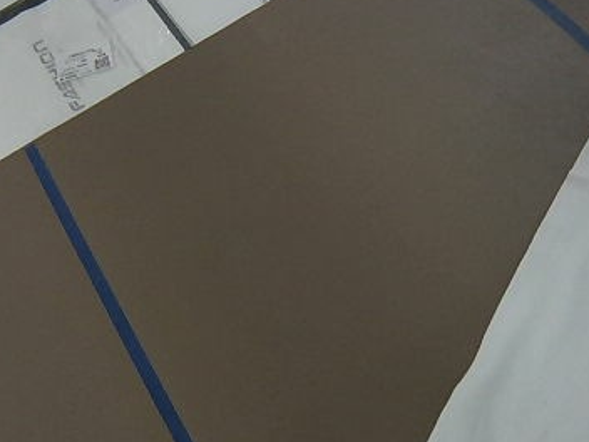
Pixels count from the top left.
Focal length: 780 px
sensor-to-surface at (x=340, y=136) distance (mm) ... 590
the surface at (x=340, y=136) to the surface at (x=499, y=76) straight line (mm) ... 128
estimated depth of the surface at (x=402, y=359) (mm) ... 496
nearer item, the surface at (x=499, y=76) vs the surface at (x=477, y=334) ... surface at (x=477, y=334)
the surface at (x=581, y=136) distance from lens (mm) ... 553
